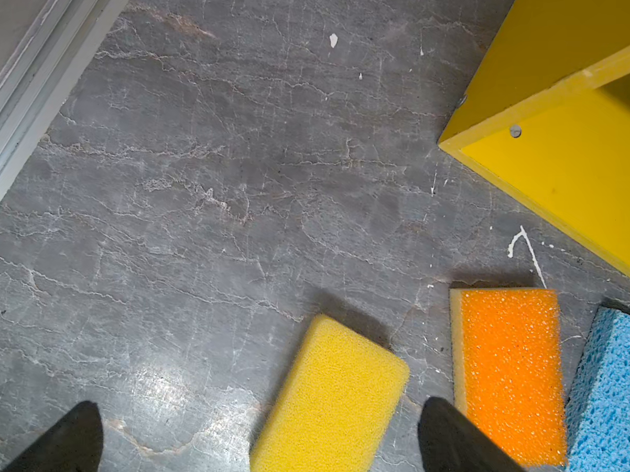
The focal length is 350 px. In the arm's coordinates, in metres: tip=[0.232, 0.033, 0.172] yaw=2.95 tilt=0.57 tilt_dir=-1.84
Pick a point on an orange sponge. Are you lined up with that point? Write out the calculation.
Orange sponge: at (511, 370)
Spot straight below the gripper: (247, 322)
Gap right in the picture ≈ 0.186 m
Gap up in the picture ≈ -0.029 m
Picture right, in the arm's axes = (cos(yaw), sin(yaw)) = (cos(2.95), sin(2.95)) = (-0.982, 0.190)
Picture up, in the arm's axes = (-sin(yaw), cos(yaw)) = (-0.190, -0.982)
Move = gap right · picture right + gap up · picture up = 0.186 · (-0.982, 0.190) + (-0.029) · (-0.190, -0.982) = (-0.177, 0.064) m
Goal = tip + move = (0.232, 0.033) + (-0.177, 0.064) = (0.055, 0.097) m
Distance to move = √((-0.177)² + 0.064²) = 0.188 m
Lined up (within 0.02 m)? 0.188 ≥ 0.02, so no
